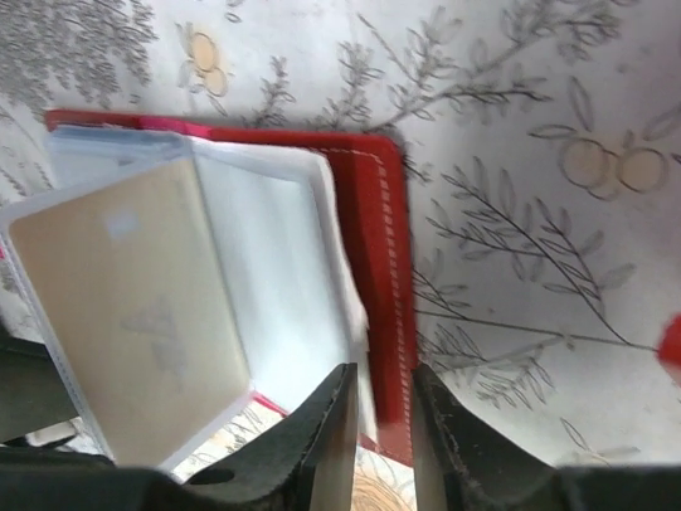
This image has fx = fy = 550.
**Question:** Measure the gap from the fingertips to the red cover near (363,156). Reply in plain English.
**Answer:** Distance from the claw tips to the red cover near (363,156) is estimated at 2.3 in.

